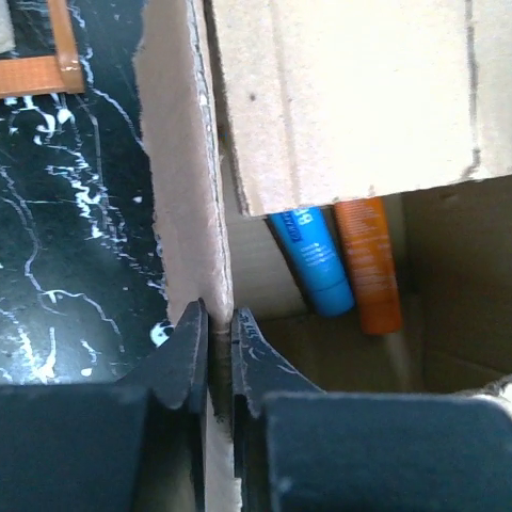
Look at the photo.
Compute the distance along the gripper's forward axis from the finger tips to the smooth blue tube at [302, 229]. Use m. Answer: The smooth blue tube at [302, 229]: 0.115 m.
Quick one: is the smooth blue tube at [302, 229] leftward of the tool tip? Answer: nope
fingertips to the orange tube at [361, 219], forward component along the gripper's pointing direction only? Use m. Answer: 0.123 m or so.
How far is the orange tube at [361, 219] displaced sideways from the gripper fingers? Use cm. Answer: It's 9.3 cm right.
